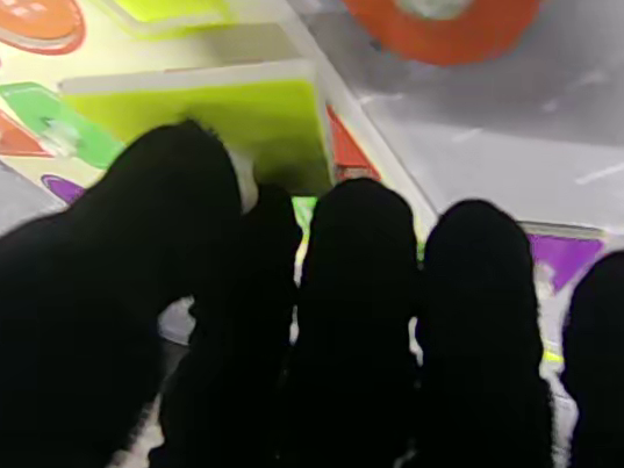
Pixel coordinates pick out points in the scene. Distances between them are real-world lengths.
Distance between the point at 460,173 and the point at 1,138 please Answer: Roughly 0.20 m
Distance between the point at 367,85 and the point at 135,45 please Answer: Roughly 0.06 m
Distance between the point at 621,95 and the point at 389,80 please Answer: Roughly 0.05 m
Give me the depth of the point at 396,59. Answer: Roughly 0.13 m
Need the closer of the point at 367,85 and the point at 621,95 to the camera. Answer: The point at 621,95
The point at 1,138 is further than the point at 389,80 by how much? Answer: Roughly 0.13 m
